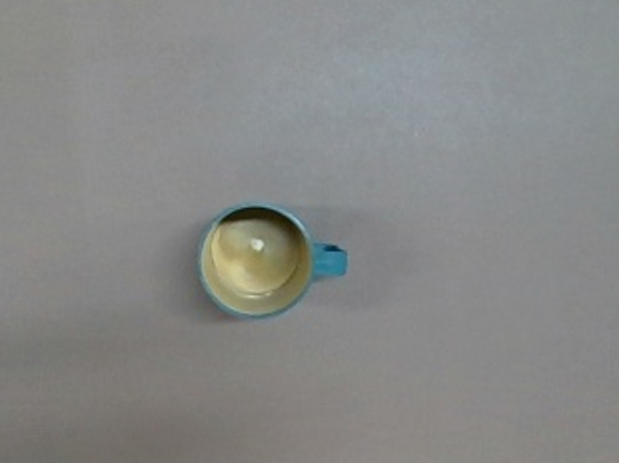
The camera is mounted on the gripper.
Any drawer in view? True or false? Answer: False
Estimate how far from the lens the upright cup is. Answer: 63.7 cm
